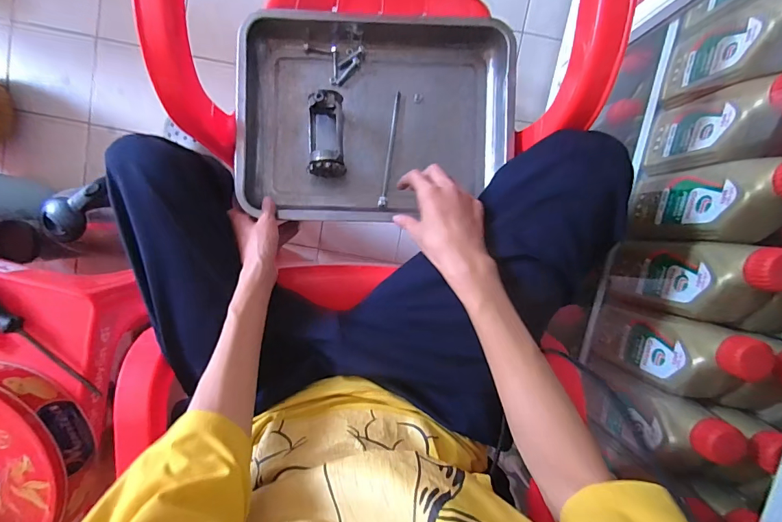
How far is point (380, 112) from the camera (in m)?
0.57
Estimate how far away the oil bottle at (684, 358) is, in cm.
53.8
